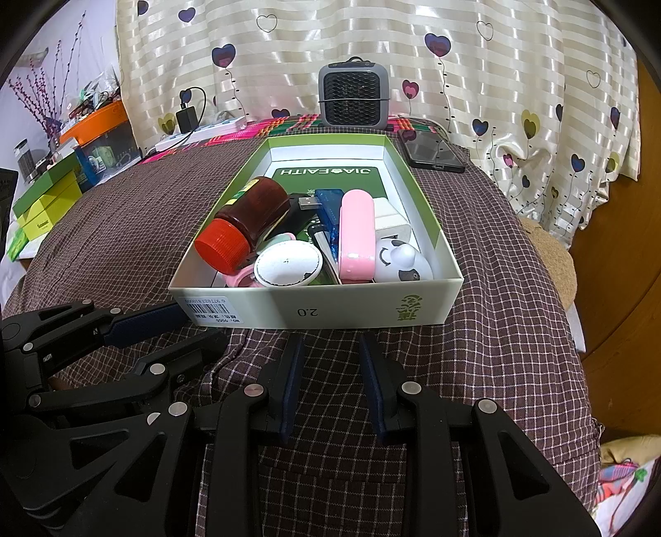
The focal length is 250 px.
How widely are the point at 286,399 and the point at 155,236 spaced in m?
0.205

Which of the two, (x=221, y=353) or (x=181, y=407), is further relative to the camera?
(x=221, y=353)

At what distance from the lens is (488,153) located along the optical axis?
456mm

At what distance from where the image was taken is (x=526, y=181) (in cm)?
46.0

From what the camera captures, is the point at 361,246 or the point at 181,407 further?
the point at 361,246

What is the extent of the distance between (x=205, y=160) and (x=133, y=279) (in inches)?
9.76

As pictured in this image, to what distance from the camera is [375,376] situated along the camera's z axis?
8.2cm

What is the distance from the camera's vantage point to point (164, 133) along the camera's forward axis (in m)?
0.511

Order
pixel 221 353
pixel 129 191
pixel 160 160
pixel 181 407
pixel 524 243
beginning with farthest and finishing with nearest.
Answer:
pixel 160 160 → pixel 129 191 → pixel 524 243 → pixel 221 353 → pixel 181 407

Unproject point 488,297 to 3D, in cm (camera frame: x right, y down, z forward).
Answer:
(9.3, 1.1, 12.7)

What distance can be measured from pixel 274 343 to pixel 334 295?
0.131 ft

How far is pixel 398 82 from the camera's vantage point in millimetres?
397

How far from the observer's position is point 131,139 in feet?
1.461

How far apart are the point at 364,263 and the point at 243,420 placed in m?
0.083

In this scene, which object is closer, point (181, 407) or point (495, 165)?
point (181, 407)

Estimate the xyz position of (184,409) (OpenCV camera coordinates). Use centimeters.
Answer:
(-4.4, 4.0, 6.1)

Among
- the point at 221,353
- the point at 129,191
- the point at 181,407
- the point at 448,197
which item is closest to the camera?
the point at 181,407

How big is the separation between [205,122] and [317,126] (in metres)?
0.297

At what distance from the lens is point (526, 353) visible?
95 mm

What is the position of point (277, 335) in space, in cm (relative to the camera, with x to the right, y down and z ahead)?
(-2.5, 2.8, 11.9)

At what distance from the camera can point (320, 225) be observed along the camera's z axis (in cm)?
16.0

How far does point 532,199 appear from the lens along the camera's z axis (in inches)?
18.53

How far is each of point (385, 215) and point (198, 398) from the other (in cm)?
14.3
